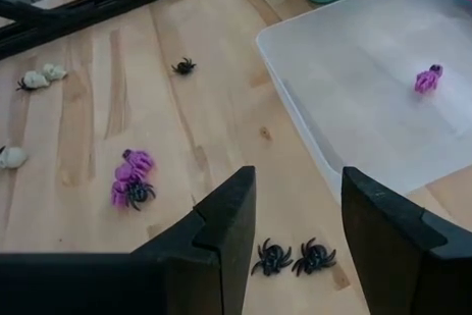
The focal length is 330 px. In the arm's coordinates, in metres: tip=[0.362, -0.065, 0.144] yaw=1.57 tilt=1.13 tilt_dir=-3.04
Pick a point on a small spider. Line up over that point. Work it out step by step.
Small spider: pixel (138, 188)
Going straight down, the gripper lands at: (335, 313)
Offset right in the image: about -0.160 m
Offset up in the image: about 0.105 m
Image right, in the arm's axes = (cos(yaw), sin(yaw)) = (cos(1.57), sin(1.57)) = (0.001, 1.000)
Image up, in the arm's axes = (-sin(yaw), cos(yaw)) = (-1.000, 0.001)
Move = offset right * image right + offset up * image up = -0.160 * (0.001, 1.000) + 0.105 * (-1.000, 0.001) = (-0.105, -0.160) m
Target = tip + move = (0.362, -0.065) + (-0.105, -0.160) = (0.257, -0.225) m
Distance to move = sqrt((-0.105)^2 + (-0.160)^2) = 0.191 m
Already lined up (within 0.02 m)? 0.191 >= 0.02, so no
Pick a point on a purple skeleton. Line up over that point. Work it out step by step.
Purple skeleton: pixel (428, 76)
Going straight down, the gripper lands at: (335, 313)
Offset right in the image: about 0.112 m
Offset up in the image: about 0.190 m
Image right, in the arm's axes = (cos(yaw), sin(yaw)) = (cos(1.57), sin(1.57)) = (0.001, 1.000)
Image up, in the arm's axes = (-sin(yaw), cos(yaw)) = (-1.000, 0.001)
Move = offset right * image right + offset up * image up = 0.112 * (0.001, 1.000) + 0.190 * (-1.000, 0.001) = (-0.190, 0.112) m
Target = tip + move = (0.362, -0.065) + (-0.190, 0.112) = (0.172, 0.047) m
Distance to move = sqrt((-0.190)^2 + 0.112^2) = 0.221 m
Already lined up (within 0.02 m)? 0.221 >= 0.02, so no
